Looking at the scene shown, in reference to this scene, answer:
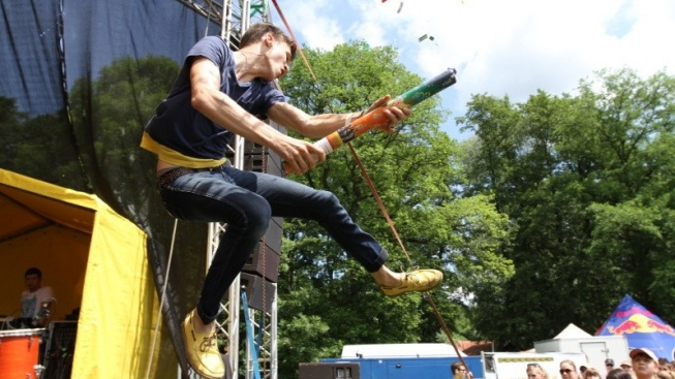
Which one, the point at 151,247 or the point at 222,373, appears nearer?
the point at 222,373

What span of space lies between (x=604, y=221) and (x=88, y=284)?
63.9 ft

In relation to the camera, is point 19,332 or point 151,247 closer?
point 19,332

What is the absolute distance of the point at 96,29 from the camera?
4781 millimetres

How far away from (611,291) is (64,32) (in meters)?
22.7

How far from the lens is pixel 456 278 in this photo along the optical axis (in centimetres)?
1998

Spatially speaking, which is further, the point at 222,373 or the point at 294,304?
the point at 294,304

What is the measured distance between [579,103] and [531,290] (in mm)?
7524

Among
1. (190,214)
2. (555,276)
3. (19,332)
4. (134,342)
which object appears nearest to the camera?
(190,214)

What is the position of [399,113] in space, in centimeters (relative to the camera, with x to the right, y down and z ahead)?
(25, -31, 236)

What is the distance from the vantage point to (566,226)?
2409cm

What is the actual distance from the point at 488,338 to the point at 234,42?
1943cm

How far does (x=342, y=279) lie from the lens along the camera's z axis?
18.7 meters

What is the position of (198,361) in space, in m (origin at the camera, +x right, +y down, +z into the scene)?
(-0.59, 0.74, 2.52)

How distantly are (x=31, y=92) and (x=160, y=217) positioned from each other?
4.61 ft

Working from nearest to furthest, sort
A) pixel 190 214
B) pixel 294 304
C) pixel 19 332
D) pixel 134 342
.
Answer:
1. pixel 190 214
2. pixel 19 332
3. pixel 134 342
4. pixel 294 304

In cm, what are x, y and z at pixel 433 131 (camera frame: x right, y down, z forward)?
(317, -191, 1941)

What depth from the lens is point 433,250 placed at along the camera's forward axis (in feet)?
64.6

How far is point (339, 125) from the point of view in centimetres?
268

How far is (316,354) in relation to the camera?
648 inches

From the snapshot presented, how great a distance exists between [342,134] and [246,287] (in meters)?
5.09

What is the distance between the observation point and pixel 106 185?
4.57m

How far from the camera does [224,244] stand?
2420 mm
